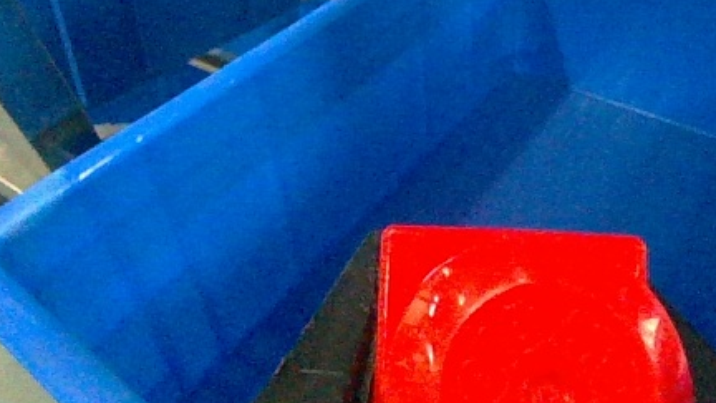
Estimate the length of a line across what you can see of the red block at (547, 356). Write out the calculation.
Real size ≈ 3.2 cm
Edge pixels: (373, 356), (685, 356)
Size in pixels = 685 - 373 = 312 px
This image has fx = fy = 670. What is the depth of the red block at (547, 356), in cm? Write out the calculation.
Depth = focal length * real size / size in pixels = 670 * 3.2 / 312 = 6.9 cm
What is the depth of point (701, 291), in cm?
40.6
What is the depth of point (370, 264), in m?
0.084
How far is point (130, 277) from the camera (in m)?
0.286
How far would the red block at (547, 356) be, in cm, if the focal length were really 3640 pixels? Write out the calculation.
Depth = focal length * real size / size in pixels = 3640 * 3.2 / 312 = 37.3 cm
